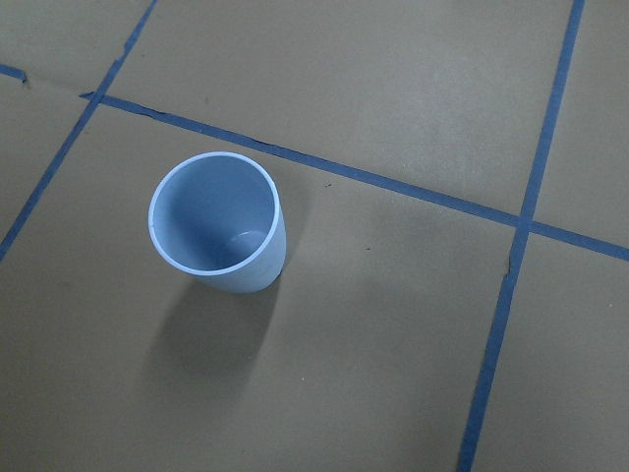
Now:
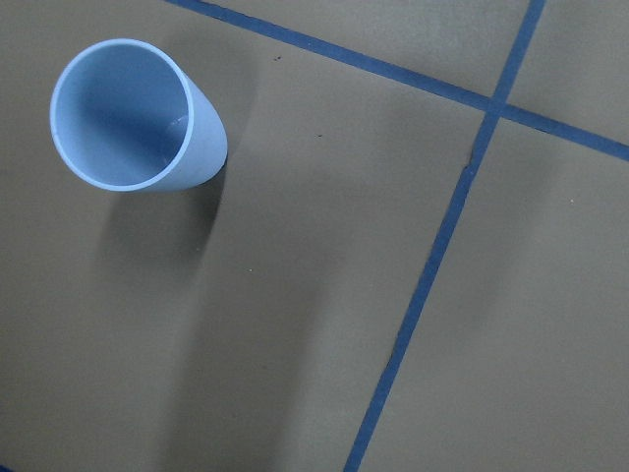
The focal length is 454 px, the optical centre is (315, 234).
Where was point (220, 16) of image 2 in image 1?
[279, 153]
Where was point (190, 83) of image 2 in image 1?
[274, 186]
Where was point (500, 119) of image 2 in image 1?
[530, 234]
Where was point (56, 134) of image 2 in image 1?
[151, 227]
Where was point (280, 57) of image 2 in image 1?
[330, 184]
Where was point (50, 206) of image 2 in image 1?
[105, 315]
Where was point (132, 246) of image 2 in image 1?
[182, 355]
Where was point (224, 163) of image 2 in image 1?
[279, 274]
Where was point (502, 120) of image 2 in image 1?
[532, 234]
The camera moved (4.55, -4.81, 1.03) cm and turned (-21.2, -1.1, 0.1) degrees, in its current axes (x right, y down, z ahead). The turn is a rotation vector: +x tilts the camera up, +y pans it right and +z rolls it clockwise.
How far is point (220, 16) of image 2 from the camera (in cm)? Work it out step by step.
Same point in image 1: (279, 153)
Lens distortion: small
With the camera's turn undone = (279, 153) rotated by (21.2, 1.1, -0.1) degrees = (283, -42)
Shift in x = 283 − 220 = 63 px
Pixels from centre = 283 − 315 = -32 px
Depth = (focal length × move right − pixels from centre × move ahead) / shift = (454 × 4.55 − (-32) × 1.03) / 63 = (2065.7 − (-32.96)) / 63 = 2098.66 / 63 = 33.3 cm
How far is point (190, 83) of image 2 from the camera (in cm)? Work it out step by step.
Same point in image 1: (274, 186)
Lens distortion: small
With the camera's turn undone = (274, 186) rotated by (21.2, 1.1, -0.1) degrees = (278, 1)
Shift in x = 278 − 190 = 88 px
Pixels from centre = 278 − 315 = -37 px
Depth = (focal length × move right − pixels from centre × move ahead) / shift = (454 × 4.55 − (-37) × 1.03) / 88 = (2065.7 − (-38.11)) / 88 = 2103.81 / 88 = 23.9 cm
